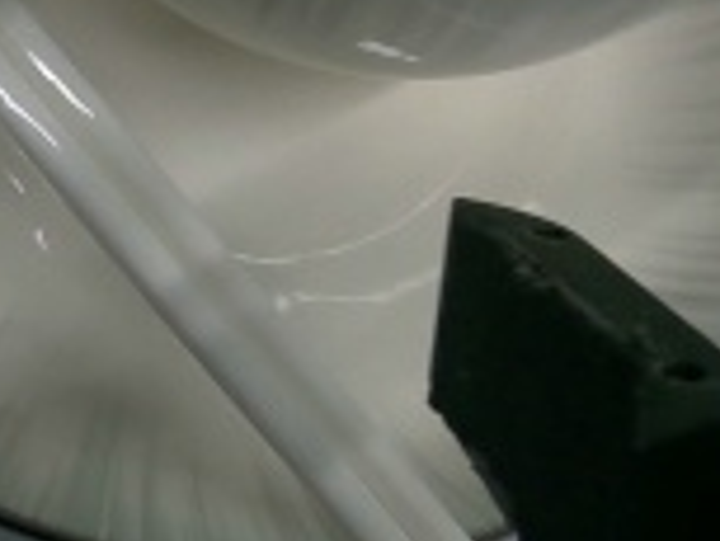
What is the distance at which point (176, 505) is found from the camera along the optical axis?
0.421 ft

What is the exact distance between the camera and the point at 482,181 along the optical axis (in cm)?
17.2

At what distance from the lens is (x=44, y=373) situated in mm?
140

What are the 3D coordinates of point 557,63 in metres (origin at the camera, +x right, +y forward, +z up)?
(0.032, 0.181, 0.035)

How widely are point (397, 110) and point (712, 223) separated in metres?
0.05

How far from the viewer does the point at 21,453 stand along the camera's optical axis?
12.5cm

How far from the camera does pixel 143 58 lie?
162mm

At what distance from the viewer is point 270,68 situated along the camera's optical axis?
0.551 feet

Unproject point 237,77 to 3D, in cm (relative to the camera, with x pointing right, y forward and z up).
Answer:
(-2.0, 16.6, 3.1)

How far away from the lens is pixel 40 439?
129 millimetres

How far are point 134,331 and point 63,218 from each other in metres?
0.02

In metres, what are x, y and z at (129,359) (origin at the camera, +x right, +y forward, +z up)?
(-0.034, 0.147, -0.013)

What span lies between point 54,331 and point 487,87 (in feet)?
0.27

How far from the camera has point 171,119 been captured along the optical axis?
16.1cm

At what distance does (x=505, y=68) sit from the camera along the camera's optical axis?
0.14 m
